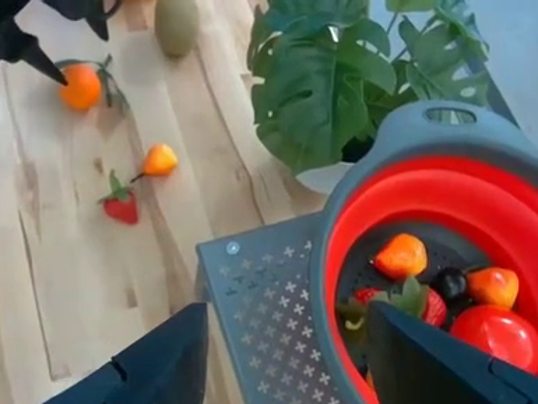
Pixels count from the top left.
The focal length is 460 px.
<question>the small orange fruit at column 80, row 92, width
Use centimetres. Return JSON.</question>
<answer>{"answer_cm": 3.8}</answer>
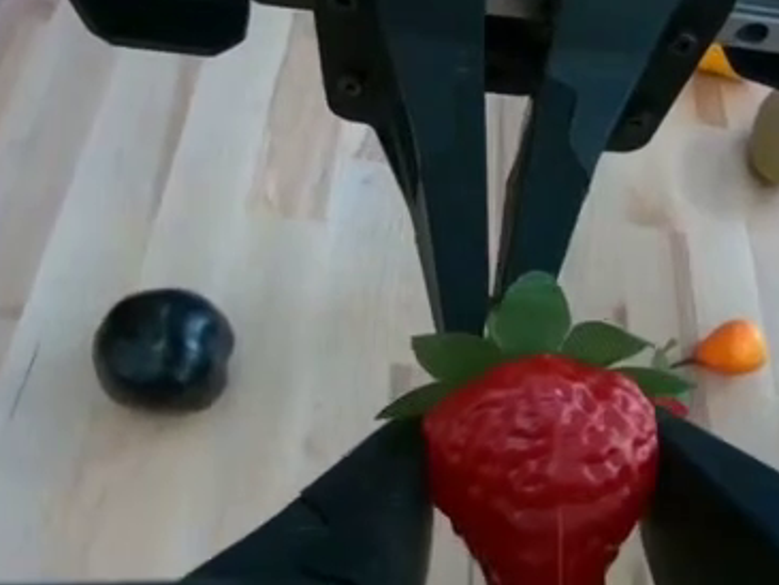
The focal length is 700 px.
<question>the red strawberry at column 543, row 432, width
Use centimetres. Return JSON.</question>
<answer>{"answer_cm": 2.9}</answer>
